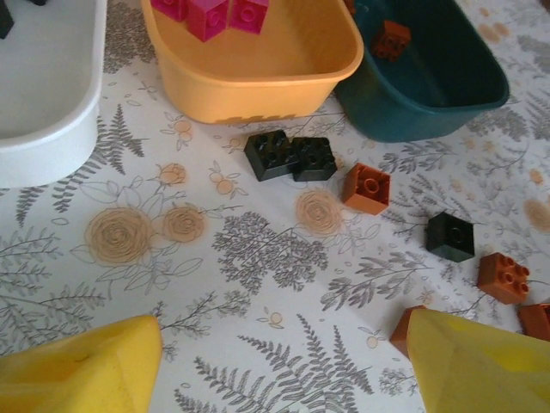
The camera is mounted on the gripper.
Reading across the image the way English is read, which one comes earlier, the orange-brown lego at pixel x=501, y=279 or the pink lego at pixel x=207, y=17? Return JSON.

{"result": "the pink lego"}

If y coordinates were measured upward from the bottom edge of the photo, which of the pink lego at pixel x=207, y=17 or the orange-brown lego at pixel x=501, y=279 would have the larger y? Return JSON.

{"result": "the pink lego"}

Reading this photo left to right like a line of text, which comes first, the pink lego at pixel x=207, y=17 or the orange-brown lego at pixel x=501, y=279? Return JSON.

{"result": "the pink lego"}

